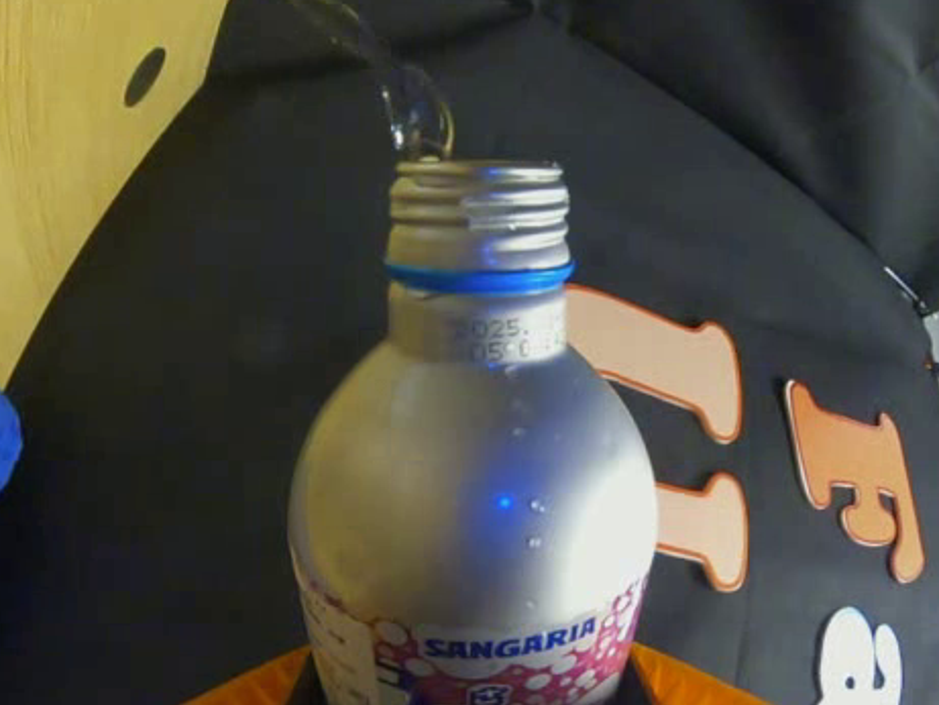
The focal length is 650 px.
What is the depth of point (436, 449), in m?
0.09
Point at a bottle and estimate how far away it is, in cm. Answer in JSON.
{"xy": [469, 526], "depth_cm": 8.1}
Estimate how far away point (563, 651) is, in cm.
8.7
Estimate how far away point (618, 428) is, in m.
0.09
